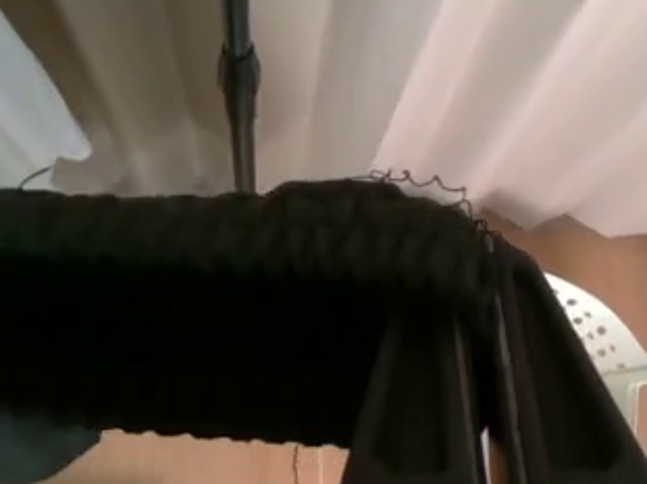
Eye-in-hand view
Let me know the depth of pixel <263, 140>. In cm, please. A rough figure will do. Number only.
114
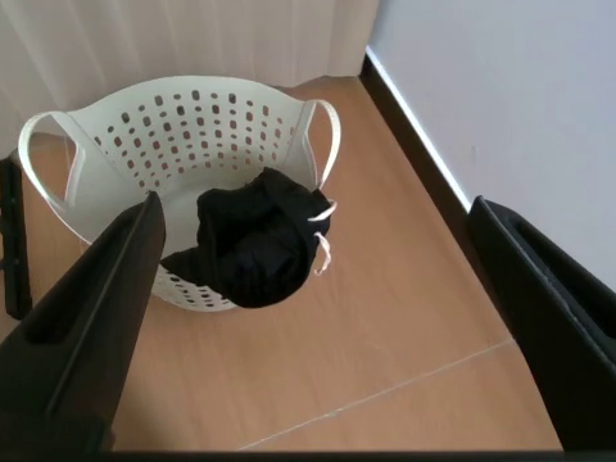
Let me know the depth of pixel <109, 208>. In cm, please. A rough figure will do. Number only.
77
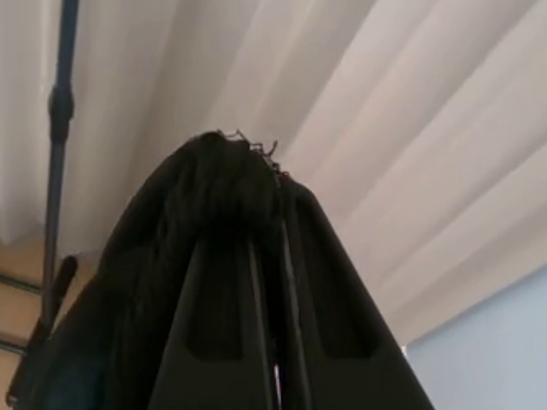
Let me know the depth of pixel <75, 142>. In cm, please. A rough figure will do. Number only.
104
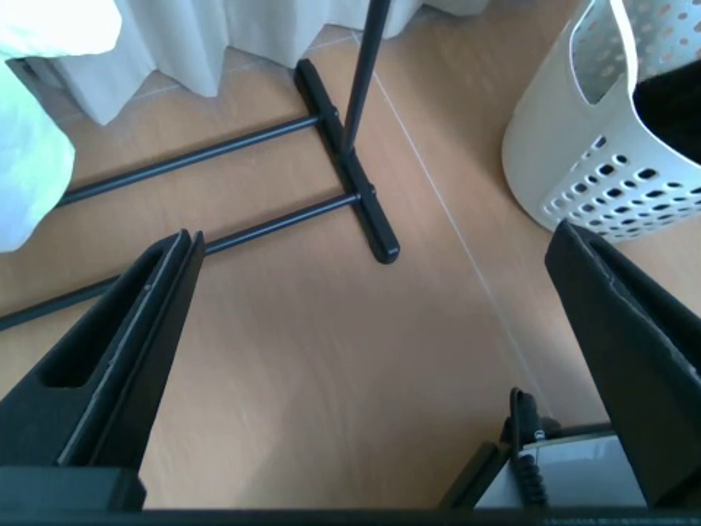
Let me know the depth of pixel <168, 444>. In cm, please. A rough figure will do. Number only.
70
